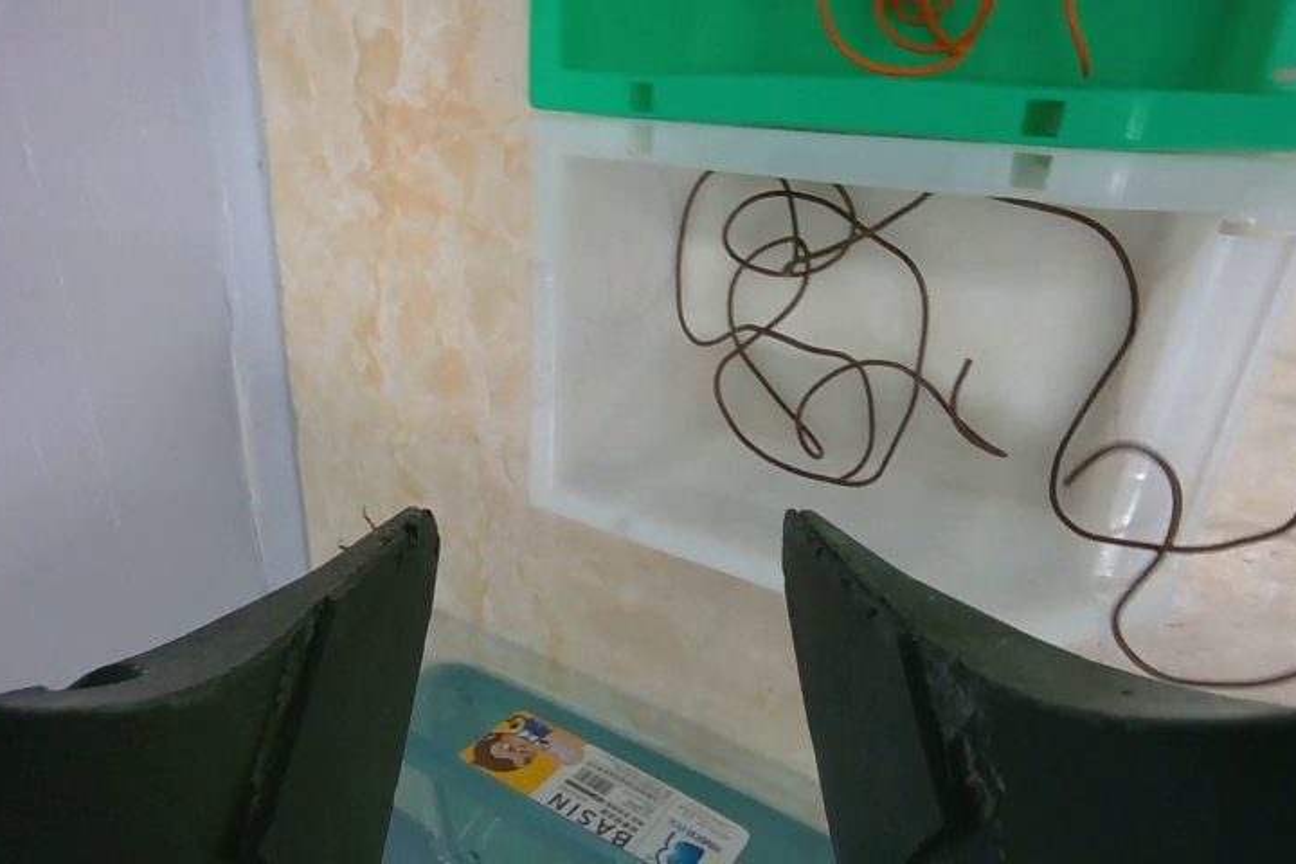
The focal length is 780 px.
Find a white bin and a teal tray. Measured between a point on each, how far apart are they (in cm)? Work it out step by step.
White bin: pixel (645, 472), depth ≈ 25.6 cm
Teal tray: pixel (1223, 72), depth ≈ 17.3 cm
Gap in the image plane ≈ 15.7 cm
Depth gap = 25.6 − 17.3 = 8.3 cm
Total distance = √(gap in the image plane² + depth gap²) = √(15.7² + 8.3²) = 17.8 cm
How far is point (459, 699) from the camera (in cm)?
39.1
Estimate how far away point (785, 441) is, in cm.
28.3
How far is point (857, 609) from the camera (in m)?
0.103
